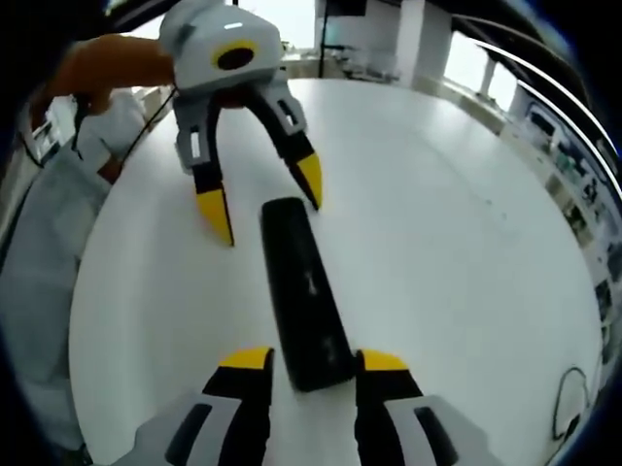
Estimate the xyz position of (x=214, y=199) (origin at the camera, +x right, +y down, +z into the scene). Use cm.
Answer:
(-7.5, -3.7, 14.2)

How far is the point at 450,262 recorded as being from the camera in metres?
0.16

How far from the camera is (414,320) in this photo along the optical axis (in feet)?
0.43

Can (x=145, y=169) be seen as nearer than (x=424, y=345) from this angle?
No

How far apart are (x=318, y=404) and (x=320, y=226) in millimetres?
137

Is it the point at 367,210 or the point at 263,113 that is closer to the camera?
the point at 263,113

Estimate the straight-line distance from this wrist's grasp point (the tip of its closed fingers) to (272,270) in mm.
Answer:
56

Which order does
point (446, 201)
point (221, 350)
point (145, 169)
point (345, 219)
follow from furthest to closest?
point (145, 169)
point (446, 201)
point (345, 219)
point (221, 350)

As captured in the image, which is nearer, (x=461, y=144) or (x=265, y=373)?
(x=265, y=373)

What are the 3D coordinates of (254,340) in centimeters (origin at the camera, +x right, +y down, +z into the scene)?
(-3.8, 6.1, 12.2)

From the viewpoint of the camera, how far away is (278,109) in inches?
5.42

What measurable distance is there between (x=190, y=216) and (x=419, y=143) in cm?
35.6

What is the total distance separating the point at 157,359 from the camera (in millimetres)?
104

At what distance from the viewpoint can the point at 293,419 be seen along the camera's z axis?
0.308ft

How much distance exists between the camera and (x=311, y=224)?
0.574 feet

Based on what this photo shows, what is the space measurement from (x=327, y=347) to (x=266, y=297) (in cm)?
5.7

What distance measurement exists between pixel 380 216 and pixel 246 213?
12.4 cm

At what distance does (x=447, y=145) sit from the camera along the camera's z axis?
0.30 metres

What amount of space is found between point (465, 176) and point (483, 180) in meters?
0.06

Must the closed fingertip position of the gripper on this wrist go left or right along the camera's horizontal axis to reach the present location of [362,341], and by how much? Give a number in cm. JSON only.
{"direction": "right", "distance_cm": 2.2}

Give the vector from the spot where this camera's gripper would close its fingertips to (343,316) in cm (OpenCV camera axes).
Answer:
(1.0, -0.9, 0.6)

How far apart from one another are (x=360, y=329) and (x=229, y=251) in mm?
115

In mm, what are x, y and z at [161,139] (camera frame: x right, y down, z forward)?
(-310, -224, 295)

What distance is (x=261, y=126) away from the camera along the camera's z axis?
28.8cm

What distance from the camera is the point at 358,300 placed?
0.459ft

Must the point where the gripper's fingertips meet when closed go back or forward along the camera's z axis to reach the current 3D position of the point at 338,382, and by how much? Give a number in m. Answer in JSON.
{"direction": "back", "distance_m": 0.031}

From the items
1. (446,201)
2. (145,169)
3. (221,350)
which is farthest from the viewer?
(145,169)
